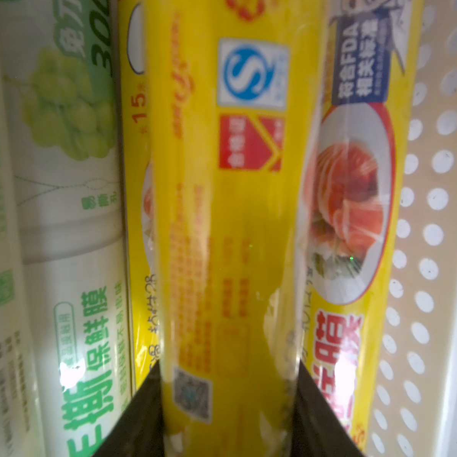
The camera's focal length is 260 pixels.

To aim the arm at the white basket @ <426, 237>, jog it four inches to the right and one inch up.
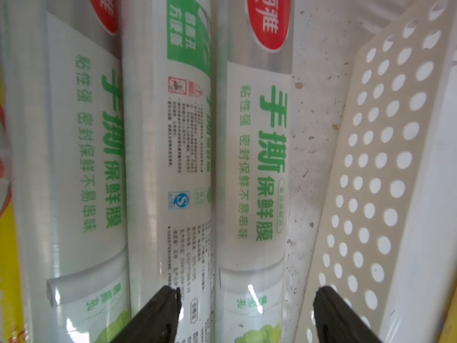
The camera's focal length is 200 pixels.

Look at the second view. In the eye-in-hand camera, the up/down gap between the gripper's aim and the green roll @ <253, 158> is two inches up.
